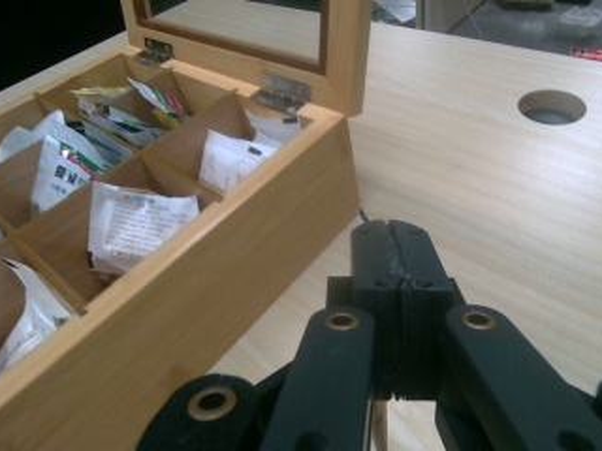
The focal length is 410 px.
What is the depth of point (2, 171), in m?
0.23
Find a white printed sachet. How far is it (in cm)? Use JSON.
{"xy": [138, 217], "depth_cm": 21.1}
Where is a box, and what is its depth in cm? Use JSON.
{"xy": [78, 399], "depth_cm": 15.5}
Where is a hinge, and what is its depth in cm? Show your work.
Pixel: (285, 94)
Opposite edges: (279, 109), (288, 80)
Size in pixels = sqrt((288 - 279)**2 + (109 - 80)**2) = 30 px
True size ~ 1.8 cm
Depth = focal length * true size / size in pixels = 410 * 1.8 / 30 = 24.6 cm
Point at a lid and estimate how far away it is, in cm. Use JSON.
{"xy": [249, 40], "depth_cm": 25.5}
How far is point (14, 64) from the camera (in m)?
0.65
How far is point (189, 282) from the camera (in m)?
0.18
